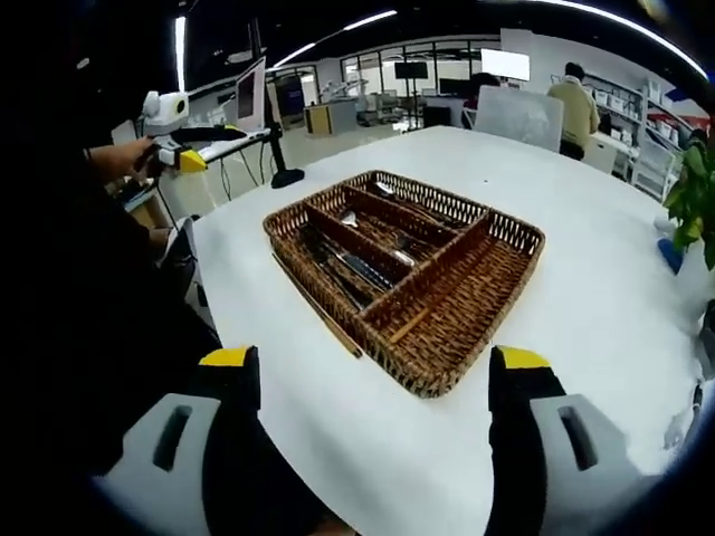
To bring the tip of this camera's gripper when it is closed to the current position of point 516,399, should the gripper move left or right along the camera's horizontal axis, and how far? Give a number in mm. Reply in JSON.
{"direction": "right", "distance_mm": 39}

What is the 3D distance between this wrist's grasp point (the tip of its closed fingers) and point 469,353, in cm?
7.2

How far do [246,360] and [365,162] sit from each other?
665mm

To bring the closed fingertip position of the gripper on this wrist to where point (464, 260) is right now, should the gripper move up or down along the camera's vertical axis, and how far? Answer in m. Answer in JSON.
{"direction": "up", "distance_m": 0.041}

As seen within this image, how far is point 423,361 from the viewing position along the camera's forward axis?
20.0 centimetres

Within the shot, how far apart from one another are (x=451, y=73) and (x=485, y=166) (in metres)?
5.178

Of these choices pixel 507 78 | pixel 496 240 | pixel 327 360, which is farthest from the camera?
pixel 507 78

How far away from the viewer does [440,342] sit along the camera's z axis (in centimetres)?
21.3

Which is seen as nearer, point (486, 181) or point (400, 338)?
point (400, 338)

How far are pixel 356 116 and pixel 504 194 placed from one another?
5266mm

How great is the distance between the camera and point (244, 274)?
1.096ft

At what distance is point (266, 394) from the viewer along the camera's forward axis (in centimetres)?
18.3

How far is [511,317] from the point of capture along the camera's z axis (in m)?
0.221

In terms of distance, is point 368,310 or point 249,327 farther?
point 249,327

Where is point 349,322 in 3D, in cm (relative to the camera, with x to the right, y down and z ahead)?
(-1.9, 6.7, 21.3)

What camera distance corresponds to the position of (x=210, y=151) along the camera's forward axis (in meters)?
0.582

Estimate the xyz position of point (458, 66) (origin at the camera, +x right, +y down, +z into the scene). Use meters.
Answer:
(1.955, -4.022, 3.727)

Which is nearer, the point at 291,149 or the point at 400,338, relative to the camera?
the point at 400,338

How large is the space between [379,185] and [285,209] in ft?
0.617

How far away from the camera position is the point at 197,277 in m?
0.836

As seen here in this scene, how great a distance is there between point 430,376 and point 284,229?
1.102 ft

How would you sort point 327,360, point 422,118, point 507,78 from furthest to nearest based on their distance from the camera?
1. point 422,118
2. point 507,78
3. point 327,360

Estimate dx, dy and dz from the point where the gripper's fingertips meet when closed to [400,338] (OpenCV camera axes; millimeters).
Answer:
(19, 32, 91)

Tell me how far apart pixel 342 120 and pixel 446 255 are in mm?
5089

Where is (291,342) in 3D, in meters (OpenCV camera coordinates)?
(-0.085, 0.100, 0.233)

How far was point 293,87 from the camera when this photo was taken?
493.7 cm

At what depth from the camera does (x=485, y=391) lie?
0.165 metres
